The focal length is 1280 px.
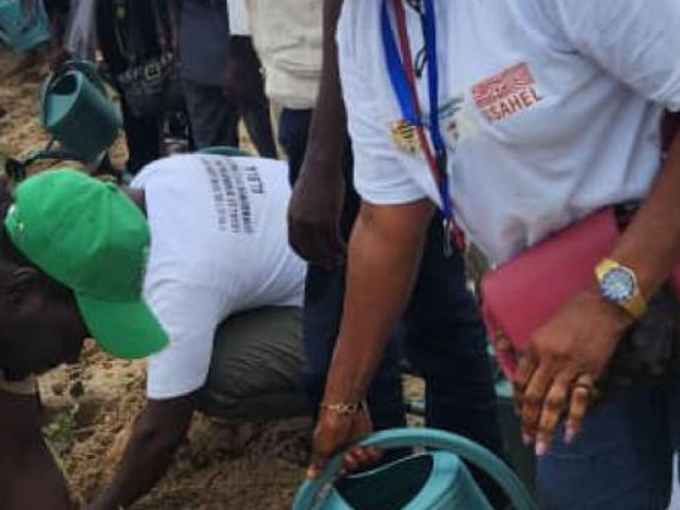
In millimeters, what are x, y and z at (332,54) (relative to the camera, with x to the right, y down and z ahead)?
(-14, -364, 2297)

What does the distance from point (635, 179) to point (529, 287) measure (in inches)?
7.5

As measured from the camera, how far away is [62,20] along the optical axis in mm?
6770

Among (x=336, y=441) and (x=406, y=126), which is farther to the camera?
(x=336, y=441)

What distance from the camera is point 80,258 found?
183cm

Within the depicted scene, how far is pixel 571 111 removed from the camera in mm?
1501

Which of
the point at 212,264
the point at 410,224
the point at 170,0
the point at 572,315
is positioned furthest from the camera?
the point at 170,0

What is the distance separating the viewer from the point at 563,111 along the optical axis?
4.91 ft

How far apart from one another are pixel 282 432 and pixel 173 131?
9.45 ft

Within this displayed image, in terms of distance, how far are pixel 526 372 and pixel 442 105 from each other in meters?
0.34

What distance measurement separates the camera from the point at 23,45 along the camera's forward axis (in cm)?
717

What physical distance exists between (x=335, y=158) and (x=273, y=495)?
3.93ft

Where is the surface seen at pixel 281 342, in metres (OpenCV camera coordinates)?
(-0.14, 0.21, 3.12)

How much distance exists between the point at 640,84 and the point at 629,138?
0.37ft

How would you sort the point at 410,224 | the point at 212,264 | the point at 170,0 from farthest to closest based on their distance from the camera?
the point at 170,0 > the point at 212,264 > the point at 410,224

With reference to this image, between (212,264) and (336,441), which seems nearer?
(336,441)

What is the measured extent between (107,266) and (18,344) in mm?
210

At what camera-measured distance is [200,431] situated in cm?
354

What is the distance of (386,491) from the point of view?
228 centimetres

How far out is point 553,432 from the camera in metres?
1.67

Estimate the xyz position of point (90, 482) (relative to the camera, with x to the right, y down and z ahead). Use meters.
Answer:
(-0.66, 0.60, 3.42)

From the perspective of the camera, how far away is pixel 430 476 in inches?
83.7
